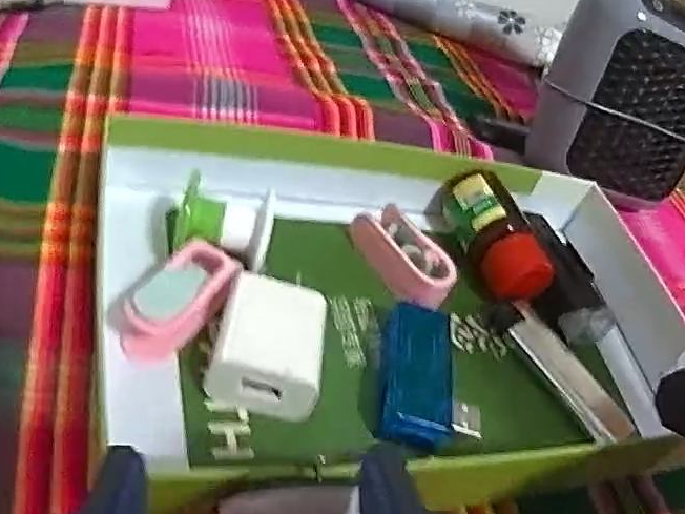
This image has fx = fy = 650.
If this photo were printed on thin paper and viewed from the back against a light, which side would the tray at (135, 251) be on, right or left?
right
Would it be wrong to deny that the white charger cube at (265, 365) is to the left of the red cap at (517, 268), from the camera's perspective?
yes
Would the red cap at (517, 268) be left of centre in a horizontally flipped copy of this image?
yes
